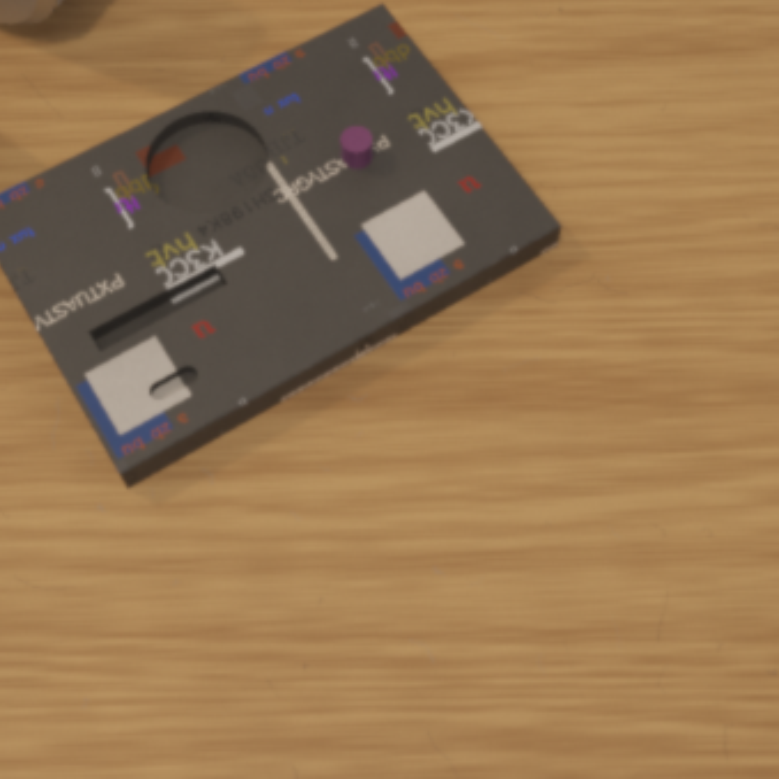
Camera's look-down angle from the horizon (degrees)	66°
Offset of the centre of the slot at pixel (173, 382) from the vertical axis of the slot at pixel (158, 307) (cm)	2.4 centimeters
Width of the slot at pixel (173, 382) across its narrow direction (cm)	0.6 centimeters
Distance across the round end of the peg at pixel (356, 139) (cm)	0.9 centimeters
